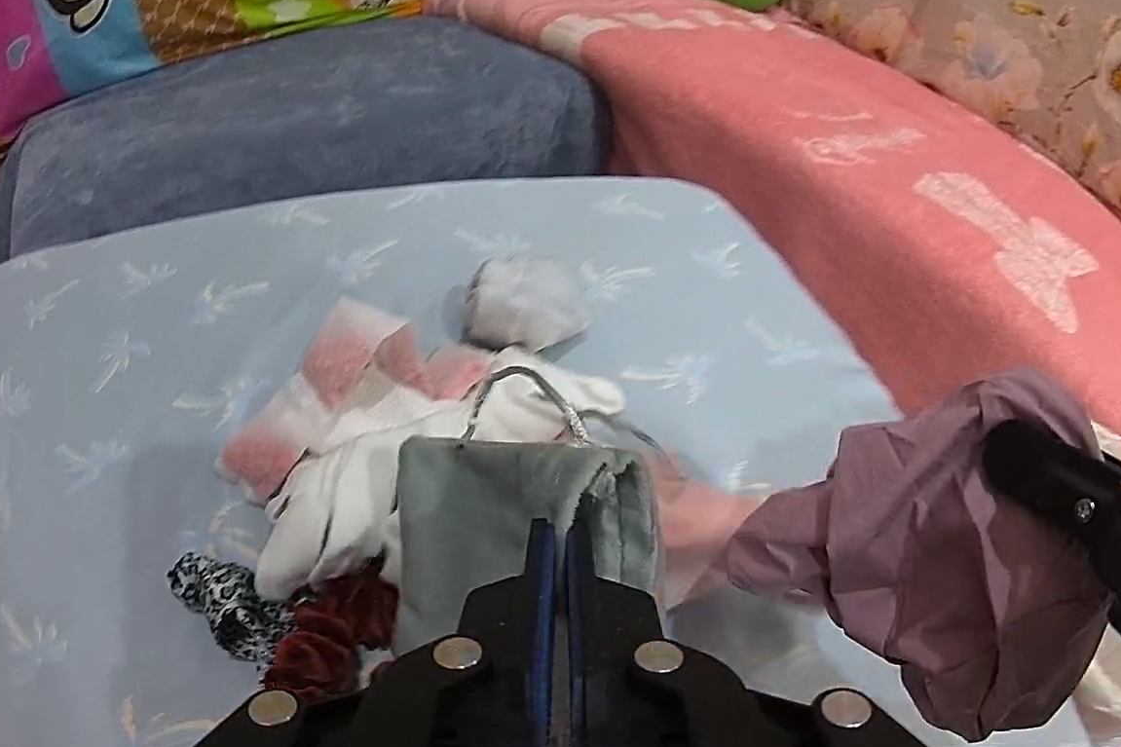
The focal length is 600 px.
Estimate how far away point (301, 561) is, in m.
0.20
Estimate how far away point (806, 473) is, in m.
0.30
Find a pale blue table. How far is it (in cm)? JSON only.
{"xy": [65, 352], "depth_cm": 28.1}
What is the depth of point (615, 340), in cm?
34.5
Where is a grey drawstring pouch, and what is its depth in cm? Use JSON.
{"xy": [484, 515], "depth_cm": 14.3}
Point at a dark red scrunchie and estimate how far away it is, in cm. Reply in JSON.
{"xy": [334, 639], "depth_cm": 18.5}
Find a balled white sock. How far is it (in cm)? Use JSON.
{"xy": [524, 302], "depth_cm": 29.4}
